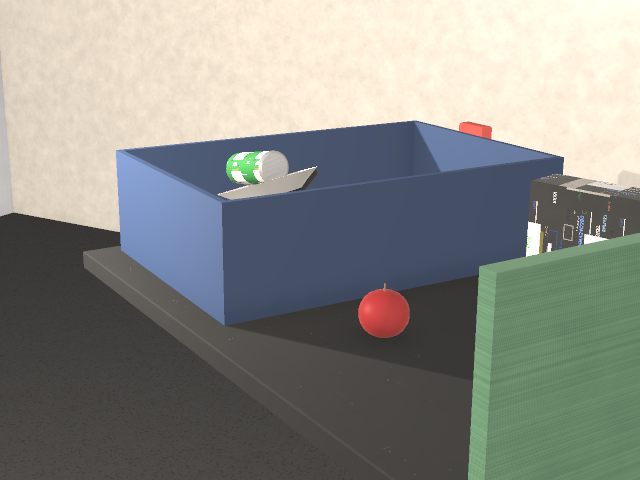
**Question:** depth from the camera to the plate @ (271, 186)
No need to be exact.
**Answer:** 1.5 m

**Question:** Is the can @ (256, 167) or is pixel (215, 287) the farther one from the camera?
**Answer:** the can @ (256, 167)

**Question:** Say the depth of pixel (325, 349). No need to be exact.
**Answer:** 1.3 m

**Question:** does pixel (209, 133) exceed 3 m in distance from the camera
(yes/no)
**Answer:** yes

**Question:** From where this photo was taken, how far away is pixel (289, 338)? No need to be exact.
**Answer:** 1.3 m

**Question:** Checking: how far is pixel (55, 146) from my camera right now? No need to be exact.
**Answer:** 5.2 m

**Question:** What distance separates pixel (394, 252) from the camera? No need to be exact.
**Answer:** 1.5 m

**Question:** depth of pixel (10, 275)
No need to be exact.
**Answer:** 4.5 m

